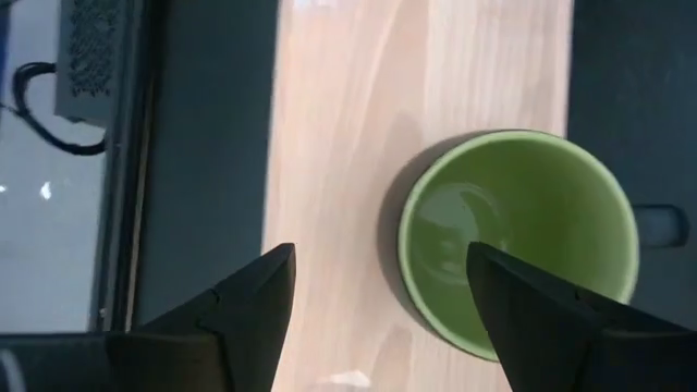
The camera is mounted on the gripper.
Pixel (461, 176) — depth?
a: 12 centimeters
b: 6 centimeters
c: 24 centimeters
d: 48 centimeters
c
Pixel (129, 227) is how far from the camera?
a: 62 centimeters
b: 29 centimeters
b
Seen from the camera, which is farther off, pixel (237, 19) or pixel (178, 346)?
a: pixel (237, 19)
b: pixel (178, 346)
a
